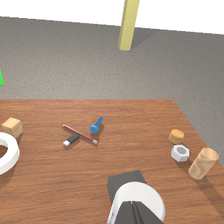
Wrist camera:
Operator: From the fingertips, how far forward (along the gripper axis) is the pencil at pixel [79, 134]?
a: 14.1 in
b: 25.6 in
Robot: a
Operator: Exercise: find the lateral displacement from the fingertips to the nut at pixel [181, 150].
a: right 6.3 in
b: left 6.3 in
Robot: a
Operator: Gripper frame: the nut at pixel [181, 150]'s up/down offset from the tool axis?
Robot: Up 0.3 in
Operator: How far is the nut at pixel [181, 150] in front of your fingers, counting only the direction they point?
a: 14.4 in
b: 10.1 in
c: 29.5 in
d: 20.6 in
Robot: a
Operator: Relative to my fingertips, how far to the side is the pencil at pixel [79, 134]?
a: right 4.2 in
b: left 4.2 in
Robot: b
